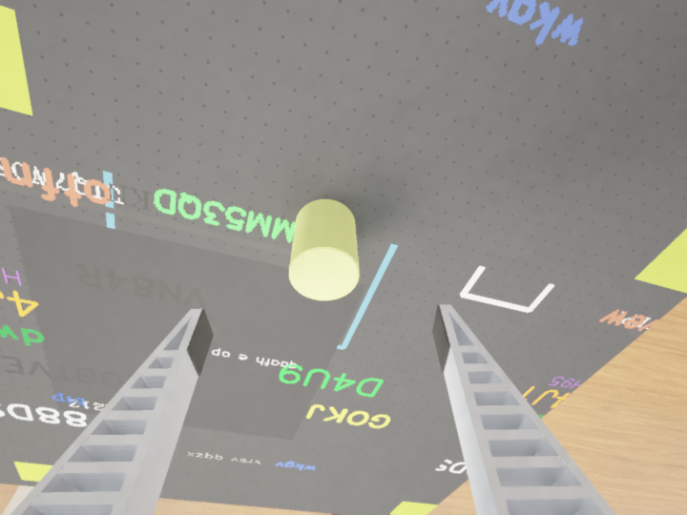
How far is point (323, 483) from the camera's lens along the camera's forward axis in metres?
0.397

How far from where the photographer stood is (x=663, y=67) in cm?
15.7

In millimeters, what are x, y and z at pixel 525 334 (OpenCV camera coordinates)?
(123, 52, 258)

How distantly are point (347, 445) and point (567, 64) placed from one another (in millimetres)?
329

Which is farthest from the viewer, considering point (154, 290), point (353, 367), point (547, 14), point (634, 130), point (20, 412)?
point (20, 412)

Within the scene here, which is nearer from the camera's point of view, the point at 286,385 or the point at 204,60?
the point at 204,60

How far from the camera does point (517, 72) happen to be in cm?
15.6

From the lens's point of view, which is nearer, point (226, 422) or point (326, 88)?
point (326, 88)

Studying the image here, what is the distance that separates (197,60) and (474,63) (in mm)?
111

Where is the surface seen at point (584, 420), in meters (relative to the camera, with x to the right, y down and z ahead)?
(1.157, 0.781, 1.830)

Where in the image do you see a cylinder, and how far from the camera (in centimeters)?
(324, 251), 15.9 centimeters

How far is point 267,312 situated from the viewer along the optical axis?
0.785 ft

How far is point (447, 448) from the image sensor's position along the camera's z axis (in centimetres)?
35.7

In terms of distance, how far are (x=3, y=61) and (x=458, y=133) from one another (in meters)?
0.188

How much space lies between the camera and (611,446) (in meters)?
2.007

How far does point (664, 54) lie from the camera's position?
154 mm

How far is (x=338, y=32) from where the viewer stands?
0.479 ft

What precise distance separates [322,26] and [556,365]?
0.272 metres
